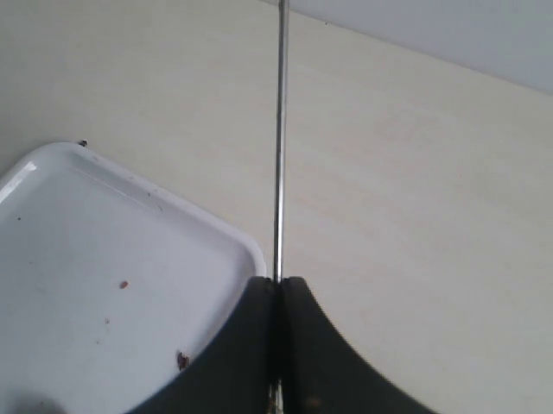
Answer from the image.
what depth is the surface at (364,290) at
I need it in millimeters. Return JSON. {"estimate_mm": 246}
what depth is the surface at (221,351) at
I need it in millimeters. Return JSON. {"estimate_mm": 79}
what depth is the surface at (210,140) at
I need it in millimeters. Return JSON. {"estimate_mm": 306}
what depth is the surface at (221,67) at
I need it in millimeters. Return JSON. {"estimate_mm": 343}
what depth is the surface at (364,176) at
I need it in millimeters. Return JSON. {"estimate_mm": 284}
what depth is the surface at (136,294) at
I need it in millimeters. Return JSON. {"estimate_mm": 249}
Estimate the distance between the camera and the surface at (434,130). I need it in millimeters. Return JSON. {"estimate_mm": 299}
I'm wondering how far the surface at (210,140) is from the surface at (364,290). I need it in millimeters. Return JSON. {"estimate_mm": 149}
